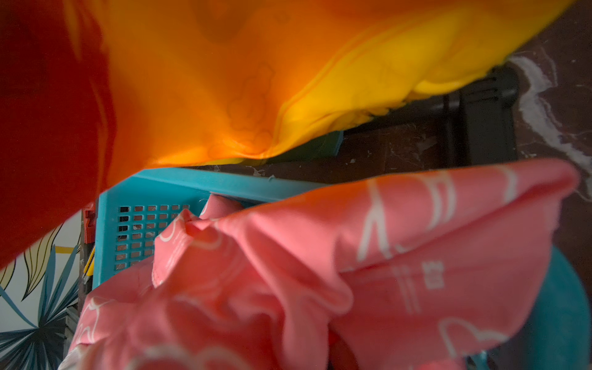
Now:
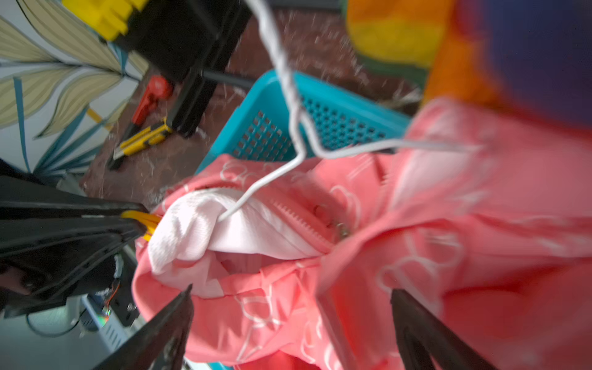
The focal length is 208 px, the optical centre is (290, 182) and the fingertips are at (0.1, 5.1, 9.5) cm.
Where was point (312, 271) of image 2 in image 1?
out of view
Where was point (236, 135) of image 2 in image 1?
[107, 241]
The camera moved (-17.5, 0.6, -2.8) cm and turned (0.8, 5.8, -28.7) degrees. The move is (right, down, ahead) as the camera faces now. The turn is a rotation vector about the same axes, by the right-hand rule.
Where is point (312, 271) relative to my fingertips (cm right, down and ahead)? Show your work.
Same point in image 1: out of view, so can't triangulate
Estimated depth: about 15.4 cm
Right of the camera: about 1.6 cm
Down from the camera: about 6.2 cm
Offset = (right, down, depth) - fingertips = (1.6, 6.2, 15.4) - (0.1, 5.1, 9.5) = (1.5, 1.1, 5.9) cm
If I closed now, would that point be between the fingertips? no
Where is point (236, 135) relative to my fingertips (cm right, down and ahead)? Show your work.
Same point in image 1: (107, 241)
Lens distortion: small
Without the rotation = (107, 241) rotated by (-0.8, -5.8, 28.7) degrees = (59, 139)
Parallax in x = 59 - 236 = -177 px
Pixels from centre = 59 - 290 = -231 px
Depth = (focal length * move right - pixels from centre * move ahead) / parallax = (208 * (-17.5) - (-231) * (-2.8)) / (-177) = (-3640 - 646.8) / (-177) = -4286.8 / (-177) = 24.2 cm
Right of the camera: about -6.3 cm
Down from the camera: about -5.1 cm
Offset = (right, down, depth) - fingertips = (-6.3, -5.1, 24.2) - (0.1, 5.1, 9.5) = (-6.4, -10.2, 14.7) cm
If I closed now, would that point be between the fingertips? no
